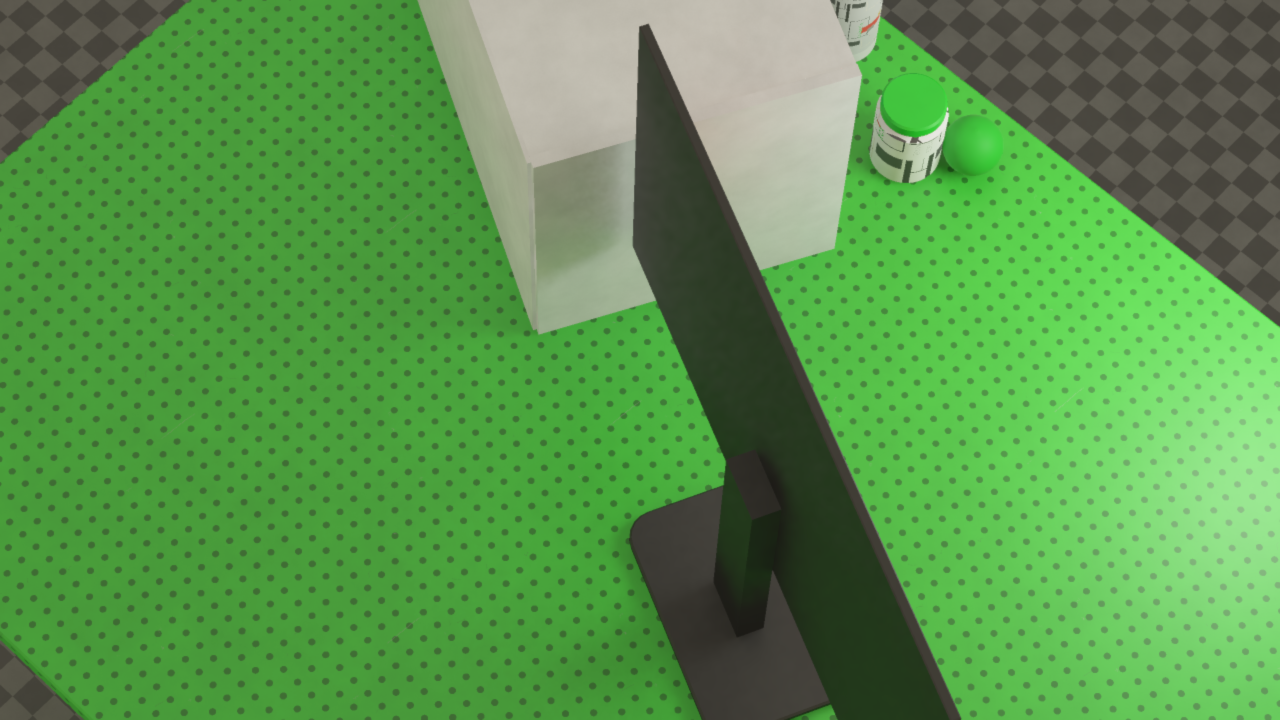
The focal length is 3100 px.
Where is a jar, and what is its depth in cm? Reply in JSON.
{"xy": [909, 128], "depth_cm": 278.5}
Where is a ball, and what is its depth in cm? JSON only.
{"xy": [973, 145], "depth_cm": 283.2}
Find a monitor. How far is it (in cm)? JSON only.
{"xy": [767, 476], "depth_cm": 245.0}
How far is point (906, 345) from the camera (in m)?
2.804
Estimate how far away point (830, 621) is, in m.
2.401
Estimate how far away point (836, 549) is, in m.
2.293
